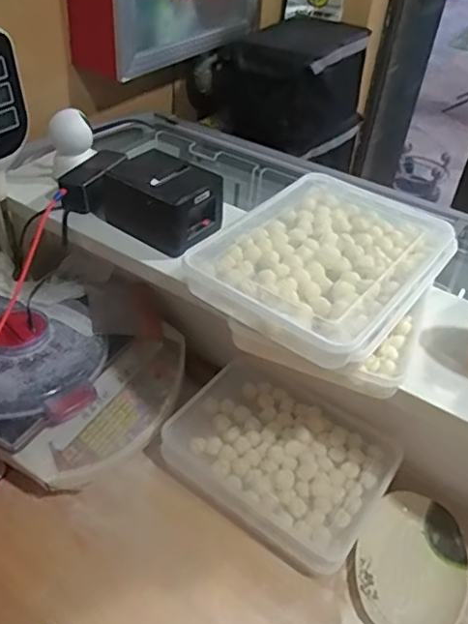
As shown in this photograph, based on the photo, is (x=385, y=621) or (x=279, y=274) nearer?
(x=279, y=274)

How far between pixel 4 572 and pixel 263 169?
1.276 meters

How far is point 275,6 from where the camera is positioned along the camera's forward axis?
6.238 feet

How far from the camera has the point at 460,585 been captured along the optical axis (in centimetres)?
74.4

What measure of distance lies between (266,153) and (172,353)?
3.353ft

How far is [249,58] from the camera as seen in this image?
1638mm

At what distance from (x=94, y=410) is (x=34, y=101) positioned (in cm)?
108.1

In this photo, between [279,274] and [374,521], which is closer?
[279,274]

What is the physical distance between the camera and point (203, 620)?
700 millimetres

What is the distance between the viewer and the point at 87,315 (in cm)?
86.8

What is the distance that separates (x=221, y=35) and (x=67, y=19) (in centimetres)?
50.0

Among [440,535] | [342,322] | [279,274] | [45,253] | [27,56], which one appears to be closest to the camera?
[342,322]

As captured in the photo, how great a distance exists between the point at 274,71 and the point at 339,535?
1.340 metres

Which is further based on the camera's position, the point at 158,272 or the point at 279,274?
the point at 158,272

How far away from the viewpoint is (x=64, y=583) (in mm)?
732

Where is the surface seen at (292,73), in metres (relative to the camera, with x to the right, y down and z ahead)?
(0.170, -0.692, 1.616)

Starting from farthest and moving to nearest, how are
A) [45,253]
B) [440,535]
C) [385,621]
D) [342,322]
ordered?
[45,253]
[440,535]
[385,621]
[342,322]

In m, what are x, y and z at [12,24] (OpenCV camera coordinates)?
(-0.554, -0.717, 1.365)

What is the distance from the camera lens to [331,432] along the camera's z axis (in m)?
0.851

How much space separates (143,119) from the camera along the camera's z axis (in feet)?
5.643

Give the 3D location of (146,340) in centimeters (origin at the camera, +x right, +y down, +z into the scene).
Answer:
(-13.9, 4.4, 89.4)

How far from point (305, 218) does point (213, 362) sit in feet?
1.210

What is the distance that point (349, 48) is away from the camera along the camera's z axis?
1746 millimetres
